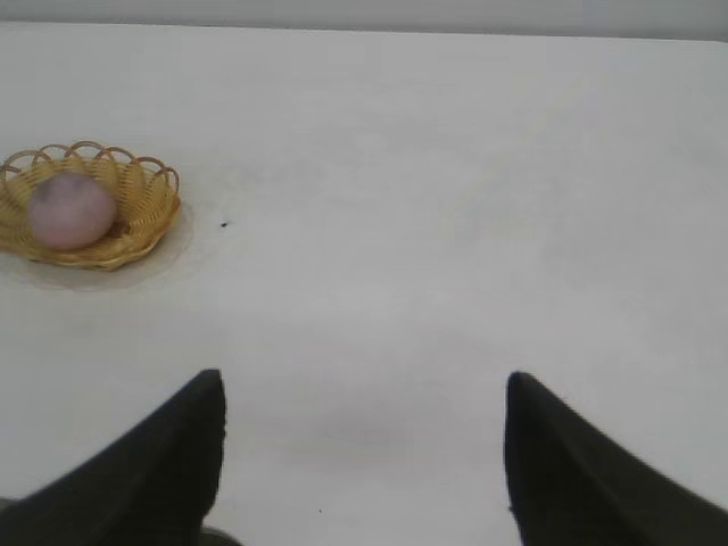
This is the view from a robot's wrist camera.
Q1. closest to cam between the surface at (214, 296) and the surface at (339, 156)? Reply in plain English.
A1. Of the surface at (214, 296) and the surface at (339, 156), the one in front from the camera's view is the surface at (214, 296).

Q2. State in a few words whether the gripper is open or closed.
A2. The gripper is open.

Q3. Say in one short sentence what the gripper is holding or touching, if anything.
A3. The gripper isn't holding anything.

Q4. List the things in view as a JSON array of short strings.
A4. ["white table", "yellow wicker basket", "rounded pinkish object", "small dark speck", "dark gripper fingers"]

Q5. Could you work out the distance between the surface at (280, 71) and the basket at pixel (148, 211)? I need it in millimetres. Reply in plain English.
A5. From the surface at (280, 71) to the basket at pixel (148, 211) it is 225 millimetres.

Q6. camera to the spot at pixel (71, 211) distance pls
I need it in millimetres. Reply in plain English.
A6. The scene depth at the spot at pixel (71, 211) is 395 millimetres.

